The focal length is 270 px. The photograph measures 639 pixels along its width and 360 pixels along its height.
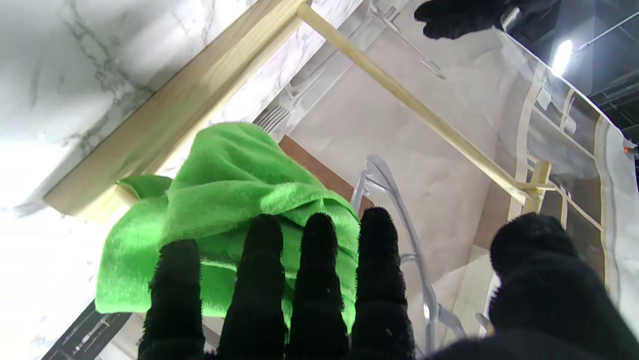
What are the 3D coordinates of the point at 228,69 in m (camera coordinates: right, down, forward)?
(-0.076, -0.103, 0.246)

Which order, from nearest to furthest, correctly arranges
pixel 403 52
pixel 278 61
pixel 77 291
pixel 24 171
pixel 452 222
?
1. pixel 24 171
2. pixel 77 291
3. pixel 278 61
4. pixel 452 222
5. pixel 403 52

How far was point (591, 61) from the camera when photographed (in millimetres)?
3327

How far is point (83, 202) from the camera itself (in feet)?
0.606

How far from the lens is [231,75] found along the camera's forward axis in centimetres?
26.1

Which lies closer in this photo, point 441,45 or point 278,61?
point 278,61

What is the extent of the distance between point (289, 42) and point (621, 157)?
1.263 m

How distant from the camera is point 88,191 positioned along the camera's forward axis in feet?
0.594

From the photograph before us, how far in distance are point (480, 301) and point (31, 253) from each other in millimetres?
673

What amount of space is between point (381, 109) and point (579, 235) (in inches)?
25.20

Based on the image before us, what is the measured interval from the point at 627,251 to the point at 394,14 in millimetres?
973

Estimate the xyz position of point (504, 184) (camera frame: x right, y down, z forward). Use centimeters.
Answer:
(22.9, 0.1, 32.2)

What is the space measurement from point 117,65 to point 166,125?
63 mm

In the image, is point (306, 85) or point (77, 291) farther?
point (306, 85)

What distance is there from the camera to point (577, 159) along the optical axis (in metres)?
0.857

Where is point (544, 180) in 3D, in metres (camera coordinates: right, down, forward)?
(0.269, -0.004, 0.312)

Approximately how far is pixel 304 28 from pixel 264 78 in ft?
0.327

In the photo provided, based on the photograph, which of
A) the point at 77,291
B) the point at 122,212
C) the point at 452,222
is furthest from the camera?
the point at 452,222

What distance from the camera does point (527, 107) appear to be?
0.876 metres

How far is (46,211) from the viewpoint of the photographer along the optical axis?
7.14 inches

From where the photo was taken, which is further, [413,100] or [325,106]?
[325,106]

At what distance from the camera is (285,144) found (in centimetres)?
55.2

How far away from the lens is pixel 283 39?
1.041 feet
